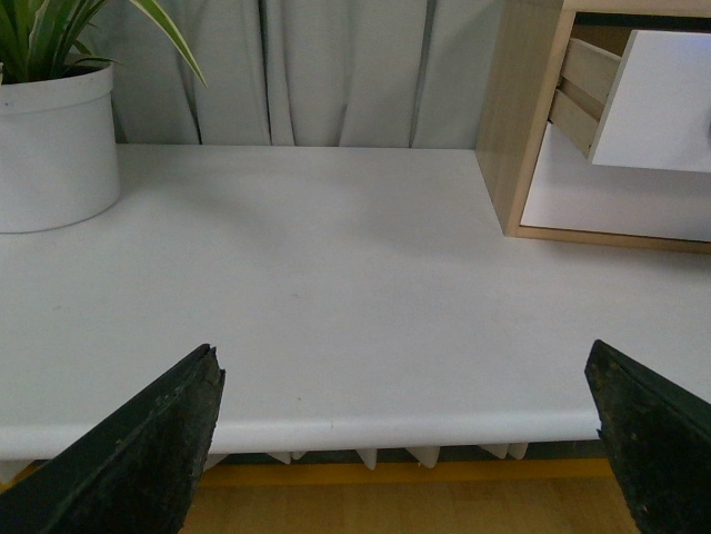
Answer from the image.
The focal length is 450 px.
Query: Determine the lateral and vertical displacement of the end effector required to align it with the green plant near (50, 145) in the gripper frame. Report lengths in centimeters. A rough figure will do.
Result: Left 28 cm and down 3 cm
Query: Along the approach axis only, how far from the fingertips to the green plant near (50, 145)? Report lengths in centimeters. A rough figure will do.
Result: 31 cm
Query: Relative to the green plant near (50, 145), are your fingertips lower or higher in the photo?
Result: Lower
